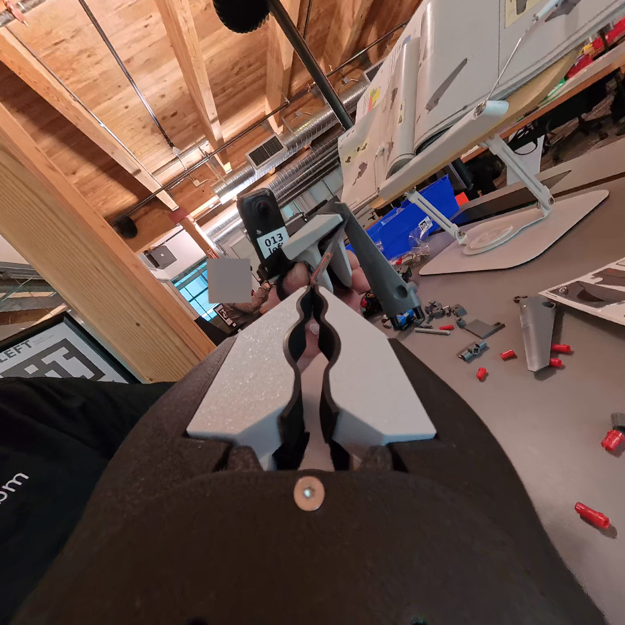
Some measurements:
<question>The spot at pixel column 243, row 48 vs the spot at pixel column 281, row 121, which is nearer the lens? Return JSON.</question>
<answer>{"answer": "spot at pixel column 243, row 48"}</answer>
<question>For this image, determine the depth of the spot at pixel column 170, row 200. (in cm) Return JSON.</question>
<answer>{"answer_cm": 455.8}</answer>
<question>Distance of the spot at pixel column 507, row 282 from the lens (cm)? Return JSON.</question>
<answer>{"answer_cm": 30.8}</answer>
<question>What's the z-distance of the spot at pixel column 360, row 586 from the camera (cm)? Return JSON.</question>
<answer>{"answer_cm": 3.9}</answer>
